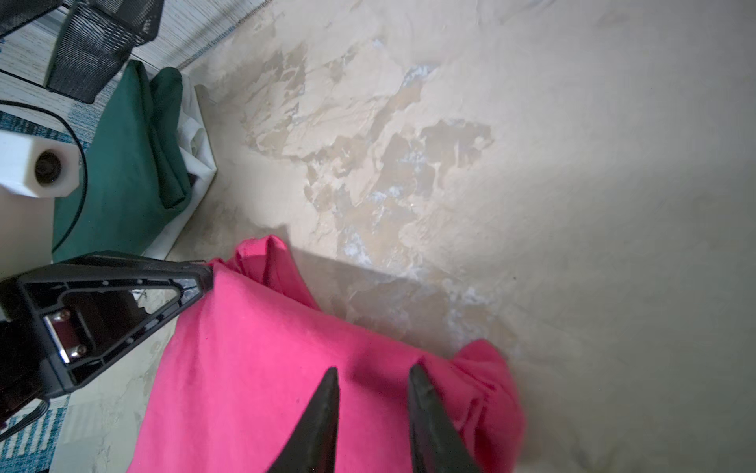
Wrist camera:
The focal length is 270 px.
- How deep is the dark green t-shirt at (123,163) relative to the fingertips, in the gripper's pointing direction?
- 22 cm
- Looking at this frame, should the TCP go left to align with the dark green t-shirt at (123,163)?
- Yep
